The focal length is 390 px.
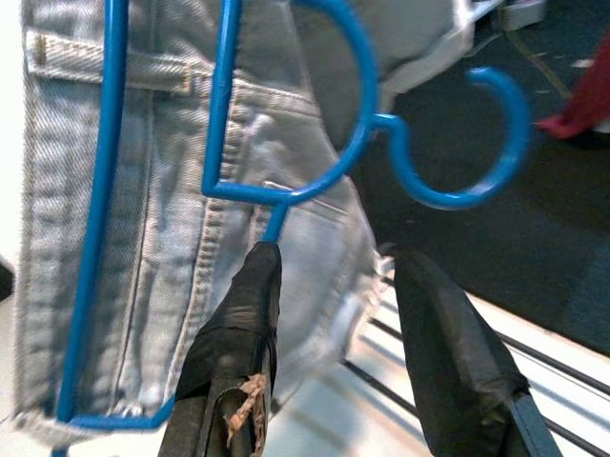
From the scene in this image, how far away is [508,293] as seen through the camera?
0.880 meters

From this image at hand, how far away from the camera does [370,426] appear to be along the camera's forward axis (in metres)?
0.766

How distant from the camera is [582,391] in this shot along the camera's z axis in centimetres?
72.4

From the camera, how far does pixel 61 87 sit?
0.129m

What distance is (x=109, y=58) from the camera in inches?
4.92

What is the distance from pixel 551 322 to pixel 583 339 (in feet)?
0.201

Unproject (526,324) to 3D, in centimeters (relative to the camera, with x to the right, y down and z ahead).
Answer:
(48.0, 21.4, 83.4)

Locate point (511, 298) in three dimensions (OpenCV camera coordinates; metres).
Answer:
(0.467, 0.166, 0.871)

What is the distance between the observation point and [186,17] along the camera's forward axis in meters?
0.138

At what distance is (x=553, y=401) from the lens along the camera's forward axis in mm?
721

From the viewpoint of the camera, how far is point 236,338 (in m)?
0.066

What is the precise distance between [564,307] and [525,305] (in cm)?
7.6

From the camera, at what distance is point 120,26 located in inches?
4.81

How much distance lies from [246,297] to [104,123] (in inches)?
4.00

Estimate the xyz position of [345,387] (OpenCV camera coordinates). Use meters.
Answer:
(0.087, 0.345, 0.824)
